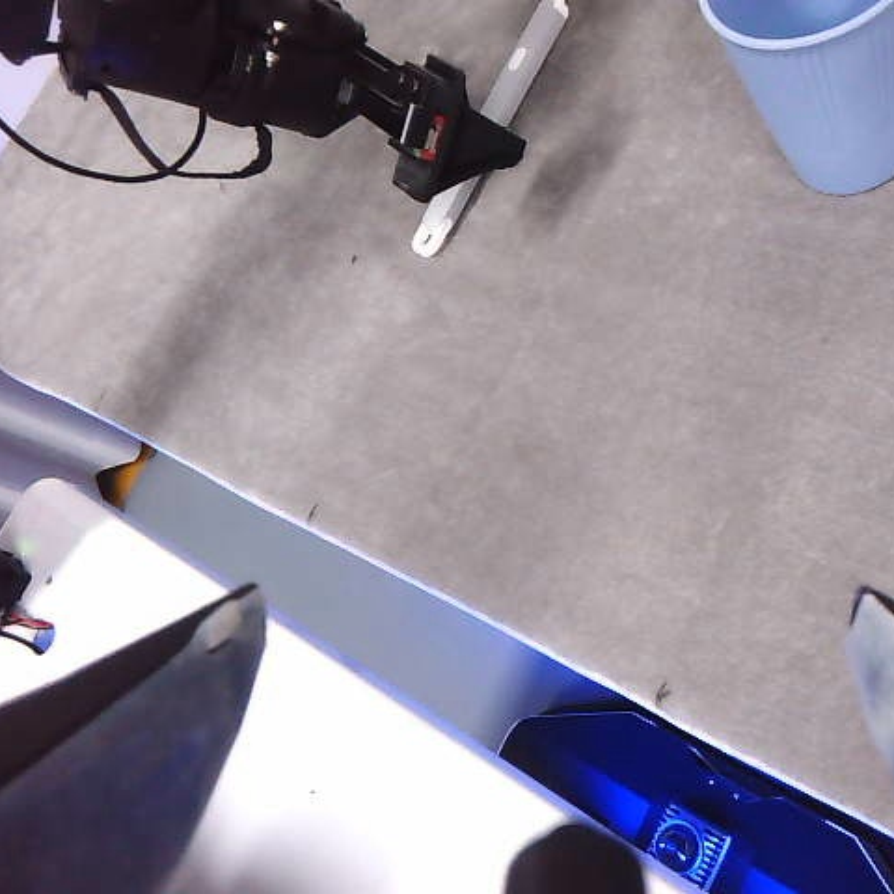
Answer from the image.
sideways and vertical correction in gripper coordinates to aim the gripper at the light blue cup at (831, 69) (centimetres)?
right 9.5 centimetres, up 8.8 centimetres
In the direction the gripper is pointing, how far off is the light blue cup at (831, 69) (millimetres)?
about 207 millimetres
